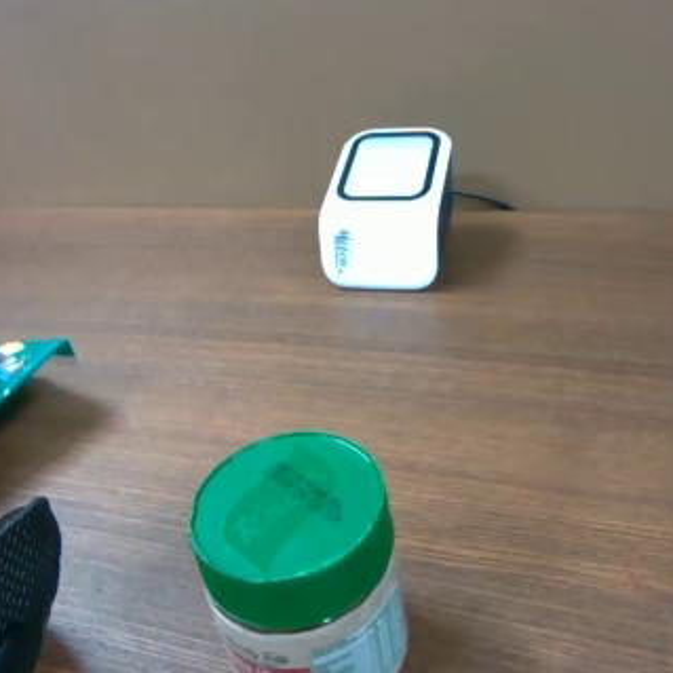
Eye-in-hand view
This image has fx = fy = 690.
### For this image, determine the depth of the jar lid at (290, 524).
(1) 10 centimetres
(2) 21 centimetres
(2)

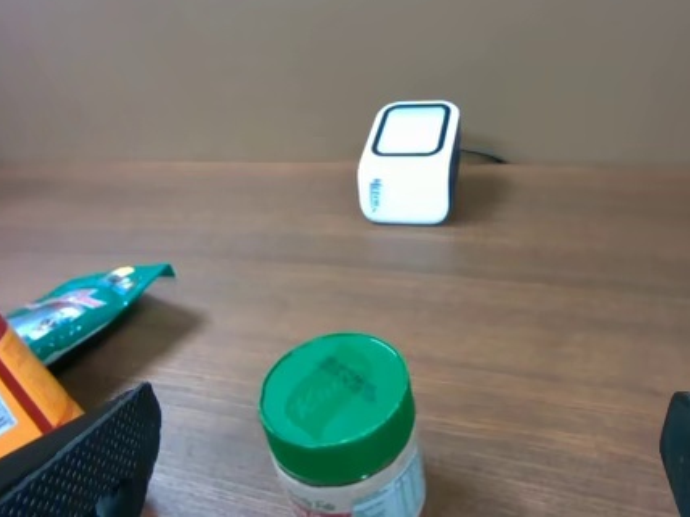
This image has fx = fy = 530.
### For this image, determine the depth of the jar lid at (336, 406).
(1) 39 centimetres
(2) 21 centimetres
(2)

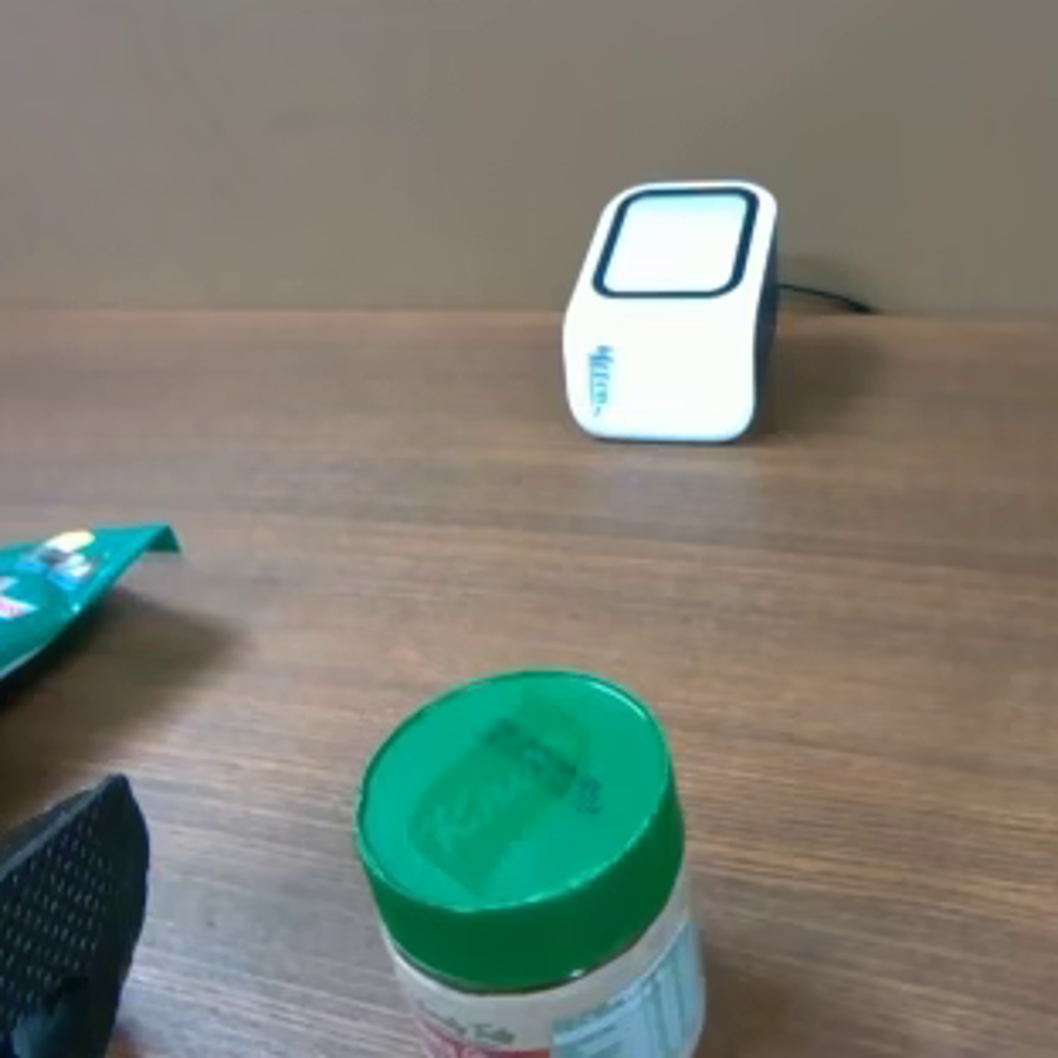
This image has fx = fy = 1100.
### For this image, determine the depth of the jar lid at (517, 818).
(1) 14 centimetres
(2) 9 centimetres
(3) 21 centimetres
(3)

